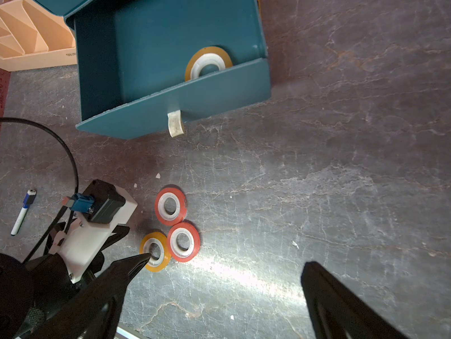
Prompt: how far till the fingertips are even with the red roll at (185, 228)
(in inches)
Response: about 5.9 in

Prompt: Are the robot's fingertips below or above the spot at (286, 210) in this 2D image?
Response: below

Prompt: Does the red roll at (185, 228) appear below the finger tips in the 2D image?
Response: no

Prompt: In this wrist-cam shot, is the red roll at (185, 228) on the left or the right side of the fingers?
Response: left

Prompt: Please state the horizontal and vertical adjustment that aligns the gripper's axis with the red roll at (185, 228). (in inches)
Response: 1.6 in left and 4.5 in down

